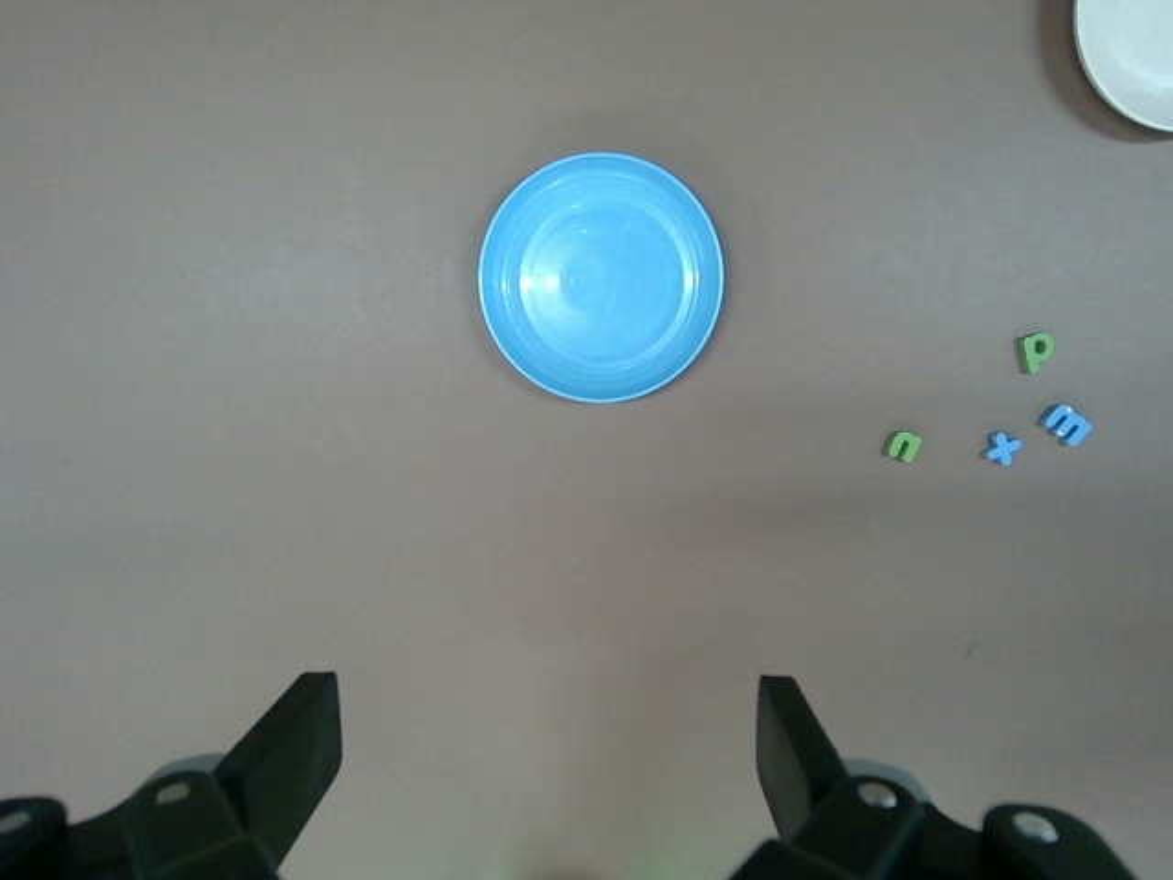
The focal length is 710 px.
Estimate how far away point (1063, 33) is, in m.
0.570
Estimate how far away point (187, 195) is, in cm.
59.1
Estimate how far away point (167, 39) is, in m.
0.571
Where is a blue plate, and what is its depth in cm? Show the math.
Pixel: (602, 277)
Opposite edges: (601, 153), (601, 402)
Size in pixels = 402 − 153 = 249 px
Physical size ≈ 20.0 cm
Distance from the camera = focal length × physical size / size in pixels = 710 × 20.0 / 249 = 57.0 cm
